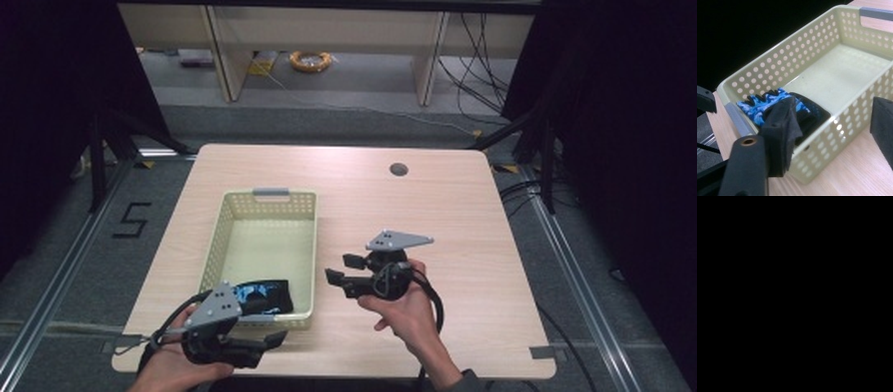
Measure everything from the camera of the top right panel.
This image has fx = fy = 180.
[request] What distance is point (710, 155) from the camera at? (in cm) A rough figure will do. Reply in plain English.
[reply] Along the camera's viewing axis, point (710, 155) is 123 centimeters out.
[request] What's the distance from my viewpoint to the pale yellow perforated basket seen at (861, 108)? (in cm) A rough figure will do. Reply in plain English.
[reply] The depth of the pale yellow perforated basket seen at (861, 108) is 21 centimeters.
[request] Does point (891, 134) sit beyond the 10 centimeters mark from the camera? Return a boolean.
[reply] False
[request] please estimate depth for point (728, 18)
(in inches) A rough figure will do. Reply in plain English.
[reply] Point (728, 18) lies at roughly 36 inches from the camera.
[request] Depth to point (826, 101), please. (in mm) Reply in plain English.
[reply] From where the picture was taken, point (826, 101) is about 309 millimeters away.
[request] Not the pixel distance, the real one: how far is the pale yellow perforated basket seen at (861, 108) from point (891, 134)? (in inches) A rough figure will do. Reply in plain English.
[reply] A string stretched from the pale yellow perforated basket seen at (861, 108) to point (891, 134) would measure 6 inches.
